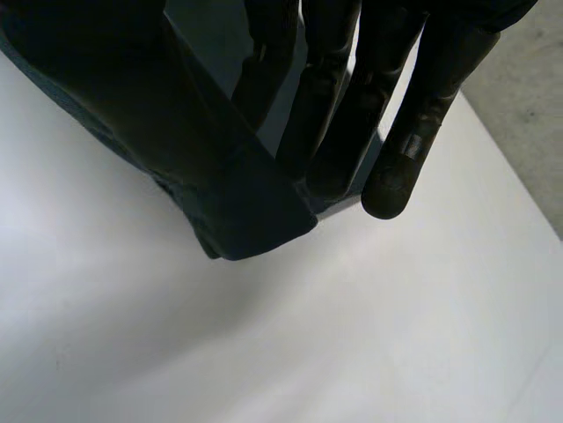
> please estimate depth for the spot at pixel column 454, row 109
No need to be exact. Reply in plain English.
Roughly 667 mm from the viewpoint.
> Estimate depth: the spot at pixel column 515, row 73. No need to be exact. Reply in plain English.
The camera is 648 mm from the spot at pixel column 515, row 73.
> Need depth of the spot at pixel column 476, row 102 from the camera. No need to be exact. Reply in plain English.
Somewhere near 712 mm.
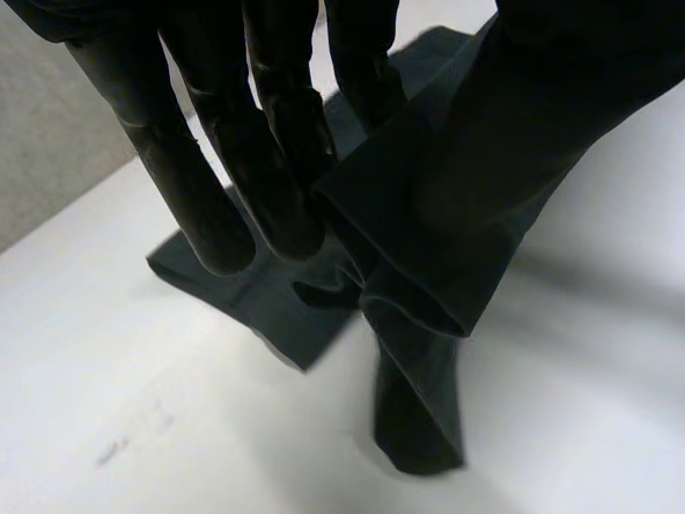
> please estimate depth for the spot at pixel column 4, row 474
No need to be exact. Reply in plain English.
Roughly 369 mm from the viewpoint.
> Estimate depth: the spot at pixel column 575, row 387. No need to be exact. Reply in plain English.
The camera is 261 mm from the spot at pixel column 575, row 387.
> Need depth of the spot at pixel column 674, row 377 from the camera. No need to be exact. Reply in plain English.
Somewhere near 251 mm.
